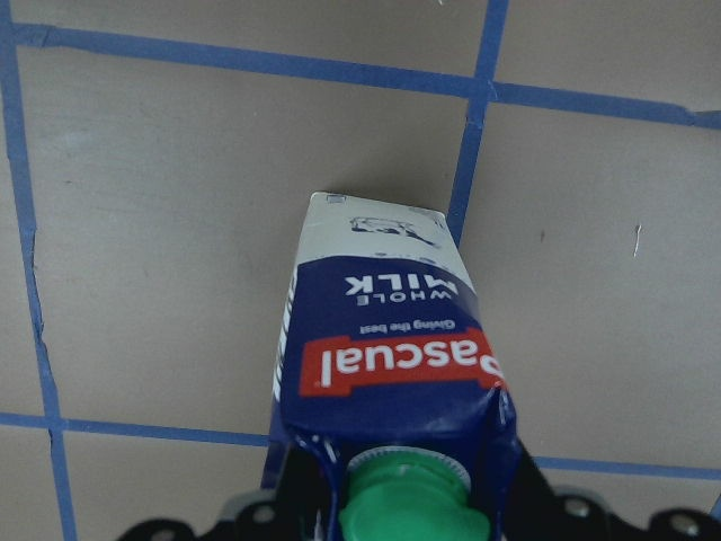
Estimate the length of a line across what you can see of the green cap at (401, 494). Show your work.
Actual size ~ 3.0 cm
Edge pixels: (347, 494), (469, 494)
Size in the image = 469 - 347 = 122 px
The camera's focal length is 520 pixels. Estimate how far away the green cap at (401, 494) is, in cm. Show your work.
Depth = focal length * actual size / size in the image = 520 * 3.0 / 122 = 12.8 cm
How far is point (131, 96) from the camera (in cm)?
26.5
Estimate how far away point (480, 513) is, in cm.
12.7
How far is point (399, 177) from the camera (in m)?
0.28
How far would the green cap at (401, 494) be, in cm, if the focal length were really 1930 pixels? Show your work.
Depth = focal length * actual size / size in the image = 1930 * 3.0 / 122 = 47.5 cm
